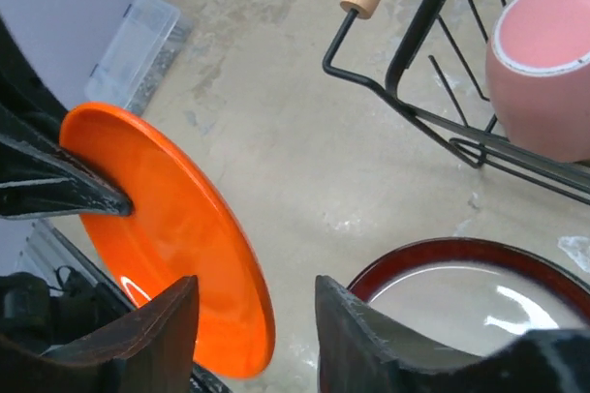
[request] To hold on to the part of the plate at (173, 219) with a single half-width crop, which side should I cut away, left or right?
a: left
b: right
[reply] b
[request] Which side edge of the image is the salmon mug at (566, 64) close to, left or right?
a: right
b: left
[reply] a
